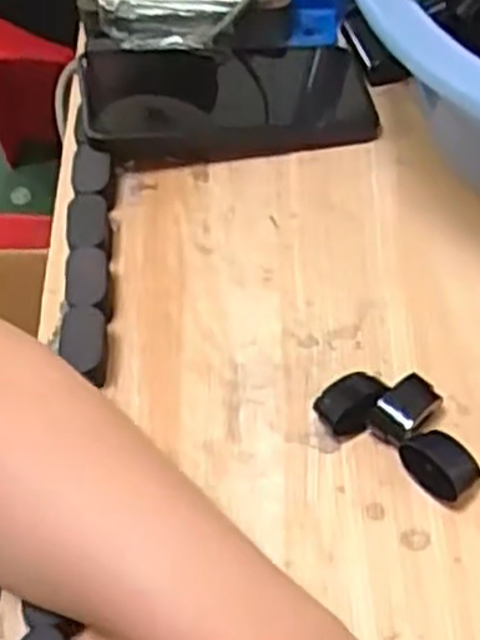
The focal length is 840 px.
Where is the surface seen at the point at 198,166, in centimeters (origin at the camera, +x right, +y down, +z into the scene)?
(-2.1, -8.4, 48.6)

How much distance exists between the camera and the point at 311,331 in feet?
1.337

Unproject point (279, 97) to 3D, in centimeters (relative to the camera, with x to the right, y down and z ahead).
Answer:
(3.3, -16.7, 66.4)

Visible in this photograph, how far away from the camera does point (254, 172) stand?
0.489 m

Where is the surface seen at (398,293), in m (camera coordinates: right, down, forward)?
(0.080, -0.013, 0.422)

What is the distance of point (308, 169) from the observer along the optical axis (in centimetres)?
48.6

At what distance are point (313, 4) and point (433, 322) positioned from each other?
0.859 ft

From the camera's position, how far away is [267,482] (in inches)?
14.07

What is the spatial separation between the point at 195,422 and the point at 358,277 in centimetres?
11.5

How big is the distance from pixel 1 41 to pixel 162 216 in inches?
23.82

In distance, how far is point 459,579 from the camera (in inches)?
12.78

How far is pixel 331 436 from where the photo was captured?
368 millimetres

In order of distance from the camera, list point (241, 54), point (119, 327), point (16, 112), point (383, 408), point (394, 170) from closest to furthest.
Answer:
1. point (383, 408)
2. point (119, 327)
3. point (394, 170)
4. point (241, 54)
5. point (16, 112)

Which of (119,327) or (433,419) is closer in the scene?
(433,419)

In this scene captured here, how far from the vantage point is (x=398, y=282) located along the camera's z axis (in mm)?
428

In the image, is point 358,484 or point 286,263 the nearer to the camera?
point 358,484

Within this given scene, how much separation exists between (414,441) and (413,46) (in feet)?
0.548

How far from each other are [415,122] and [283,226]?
115 mm

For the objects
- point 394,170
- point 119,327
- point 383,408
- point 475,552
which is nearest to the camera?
point 475,552

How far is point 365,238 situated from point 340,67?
0.241 metres

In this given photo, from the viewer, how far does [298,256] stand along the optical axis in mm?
444

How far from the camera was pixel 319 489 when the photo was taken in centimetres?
35.2

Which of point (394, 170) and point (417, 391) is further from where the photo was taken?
point (394, 170)
